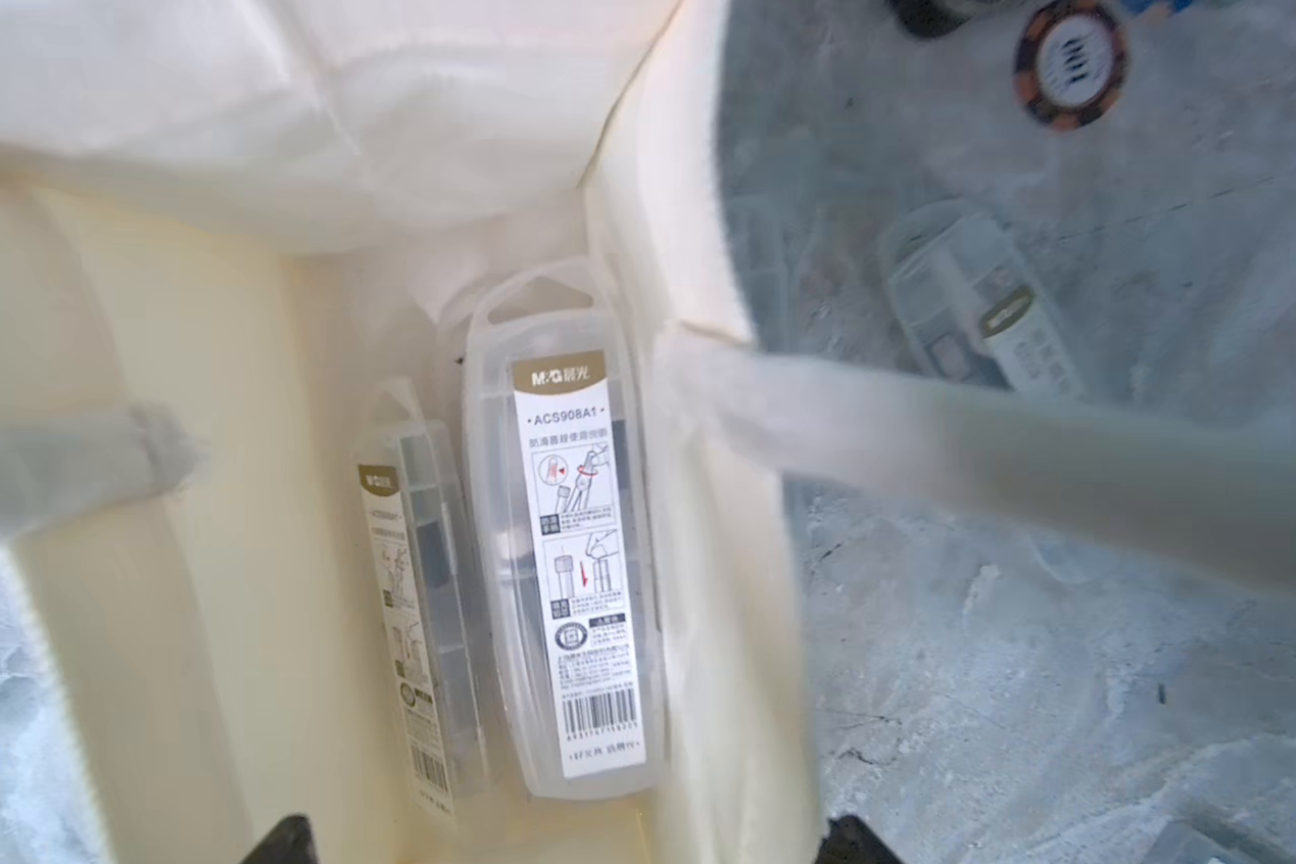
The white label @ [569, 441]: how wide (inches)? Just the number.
1
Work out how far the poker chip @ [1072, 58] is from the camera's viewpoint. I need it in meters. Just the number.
0.24
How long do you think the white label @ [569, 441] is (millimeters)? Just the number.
109
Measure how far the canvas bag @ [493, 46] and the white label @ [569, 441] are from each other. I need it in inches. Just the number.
4
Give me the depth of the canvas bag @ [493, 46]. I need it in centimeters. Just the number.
10
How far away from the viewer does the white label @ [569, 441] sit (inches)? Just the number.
7
